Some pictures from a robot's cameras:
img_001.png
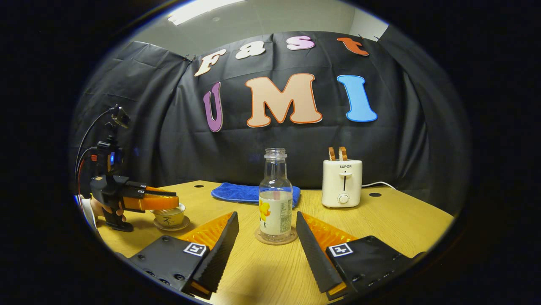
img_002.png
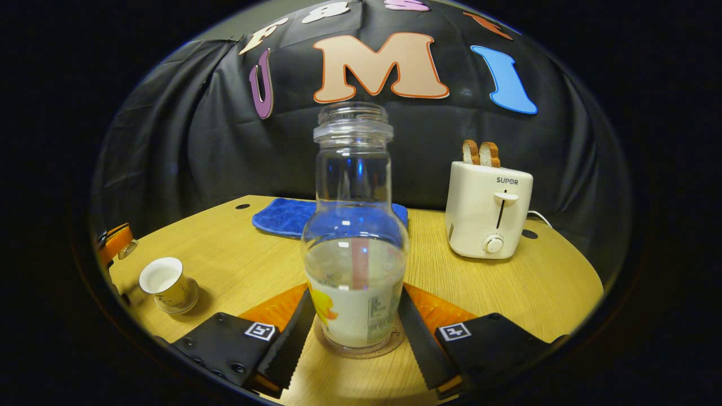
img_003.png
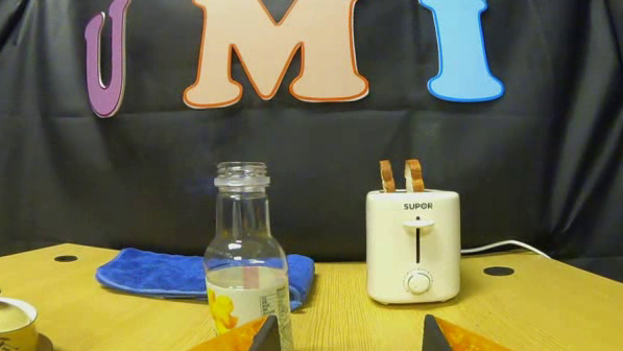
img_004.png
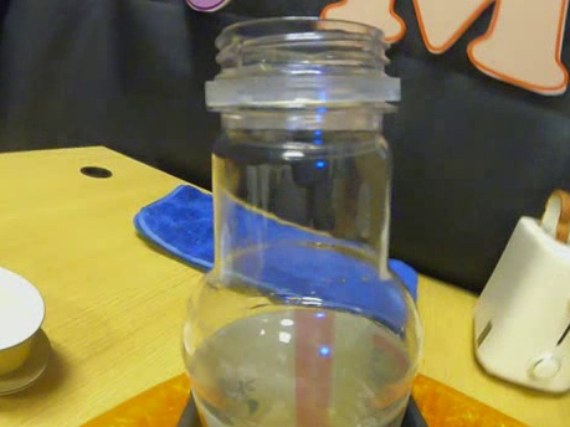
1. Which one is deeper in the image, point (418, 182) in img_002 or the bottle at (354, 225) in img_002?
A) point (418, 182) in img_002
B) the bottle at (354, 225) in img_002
A
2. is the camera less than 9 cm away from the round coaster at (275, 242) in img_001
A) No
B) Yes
A
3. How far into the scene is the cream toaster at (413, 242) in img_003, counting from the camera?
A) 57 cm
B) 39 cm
B
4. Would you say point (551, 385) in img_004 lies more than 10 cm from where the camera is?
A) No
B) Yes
B
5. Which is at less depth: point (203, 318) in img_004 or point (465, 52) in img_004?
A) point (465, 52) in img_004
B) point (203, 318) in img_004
B
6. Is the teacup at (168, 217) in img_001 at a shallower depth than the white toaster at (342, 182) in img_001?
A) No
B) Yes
B
